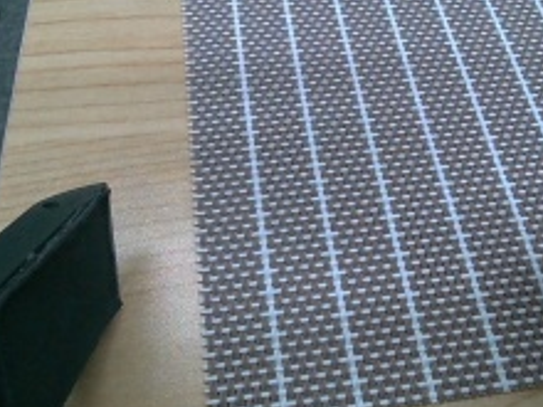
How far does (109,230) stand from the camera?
8.8 centimetres

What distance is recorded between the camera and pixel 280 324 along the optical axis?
0.098m

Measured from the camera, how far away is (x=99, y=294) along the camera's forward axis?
86 mm

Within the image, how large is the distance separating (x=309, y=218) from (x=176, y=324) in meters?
0.032

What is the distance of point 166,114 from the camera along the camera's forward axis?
12.1 centimetres

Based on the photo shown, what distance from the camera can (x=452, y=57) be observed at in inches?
4.90

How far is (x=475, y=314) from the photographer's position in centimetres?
9.8

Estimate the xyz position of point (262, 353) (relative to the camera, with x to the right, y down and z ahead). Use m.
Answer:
(-0.001, 0.027, 0.096)

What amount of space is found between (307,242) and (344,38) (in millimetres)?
54

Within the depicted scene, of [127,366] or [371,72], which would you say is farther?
[371,72]

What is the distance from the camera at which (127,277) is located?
0.342ft

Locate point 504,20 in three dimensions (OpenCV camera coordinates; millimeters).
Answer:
(58, -46, 129)

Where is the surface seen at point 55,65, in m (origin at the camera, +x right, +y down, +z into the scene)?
(-0.051, -0.033, 0.128)

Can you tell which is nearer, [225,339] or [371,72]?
[225,339]

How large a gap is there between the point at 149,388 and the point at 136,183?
0.041 meters

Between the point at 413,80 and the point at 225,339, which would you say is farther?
the point at 413,80

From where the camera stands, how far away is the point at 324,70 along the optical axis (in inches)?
4.89

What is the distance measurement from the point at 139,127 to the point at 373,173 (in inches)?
2.06

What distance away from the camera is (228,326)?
99 millimetres

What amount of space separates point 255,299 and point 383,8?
0.080 m

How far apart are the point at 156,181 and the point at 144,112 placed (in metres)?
0.018
